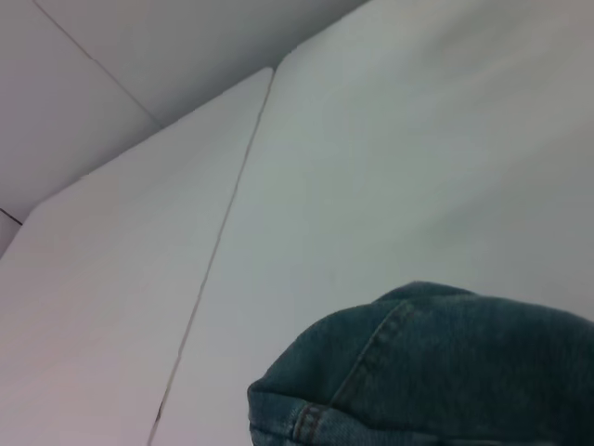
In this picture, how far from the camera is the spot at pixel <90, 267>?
about 69.1 cm
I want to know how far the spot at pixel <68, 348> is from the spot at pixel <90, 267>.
about 13.2 cm
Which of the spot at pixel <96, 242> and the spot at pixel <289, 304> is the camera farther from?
the spot at pixel <96, 242>
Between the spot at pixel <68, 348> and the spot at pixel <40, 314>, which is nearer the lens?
the spot at pixel <68, 348>
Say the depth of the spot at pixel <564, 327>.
about 22.7 cm
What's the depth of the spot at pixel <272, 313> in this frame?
about 39.3 cm
